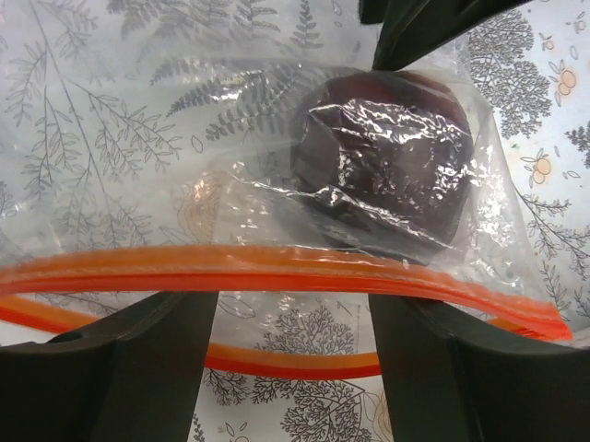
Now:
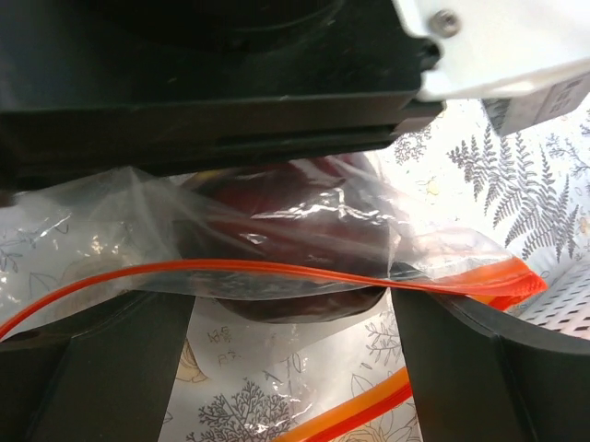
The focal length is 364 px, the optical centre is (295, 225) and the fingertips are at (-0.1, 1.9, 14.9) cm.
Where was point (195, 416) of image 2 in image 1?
[273, 320]
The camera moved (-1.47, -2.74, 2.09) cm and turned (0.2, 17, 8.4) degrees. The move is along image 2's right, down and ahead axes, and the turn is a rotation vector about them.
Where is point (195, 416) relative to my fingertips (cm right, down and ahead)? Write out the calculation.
In image 1: (273, 320)
Lens distortion: small
Without the rotation = (273, 320) rotated by (-0.2, -17, -8.4) degrees = (175, 338)
Parallax in y = 338 − 416 = -78 px
Pixels from centre = 338 − 225 = 113 px
Depth = (focal length × move down − pixels from centre × move ahead) ÷ parallax = (364 × (-2.74) − 113 × 2.09) ÷ (-78) = (-997.36 − 236.17) ÷ (-78) = -1233.53 ÷ (-78) = 15.8 cm
Right of the camera = (x − centre x) × depth ÷ focal length = (195 − 295) × 15.8 ÷ 364 = -4.3 cm
Down from the camera = (y − centre y) × depth ÷ focal length = (416 − 225) × 15.8 ÷ 364 = 8.3 cm
From the fingertips = (right, down, depth) − fingertips = (-4.3, 8.3, 15.8) − (-0.1, 1.9, 14.9) = (-4.2, 6.4, 0.9) cm
Between the fingers? no
